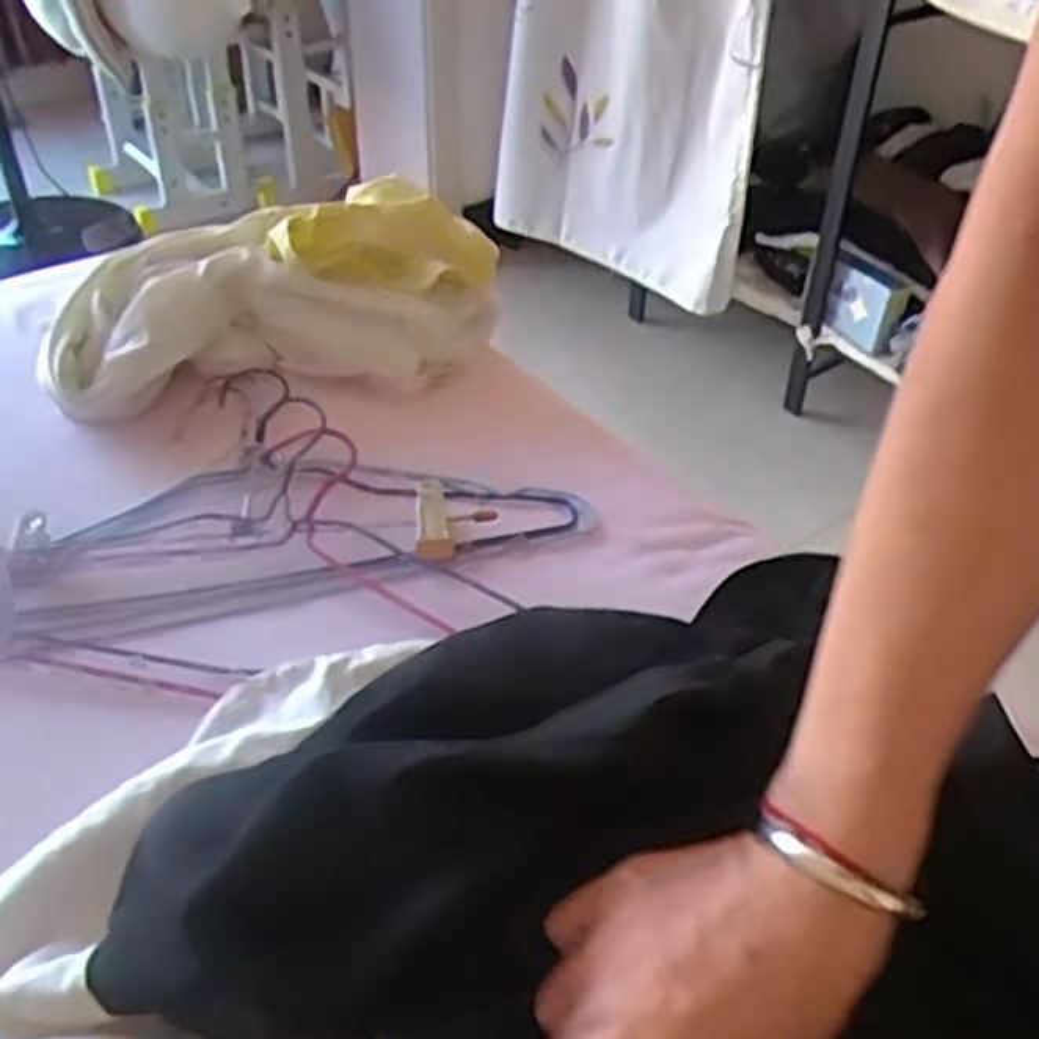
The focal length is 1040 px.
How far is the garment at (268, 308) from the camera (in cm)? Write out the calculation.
Edges: (50, 324), (495, 268)
True span: about 32.4 cm
Span in the image = sqrt((495 - 50)^2 + (324 - 268)^2) = 449 px
Distance = focal length * true span / span in the image = 1040 * 32.4 / 449 = 75.0 cm
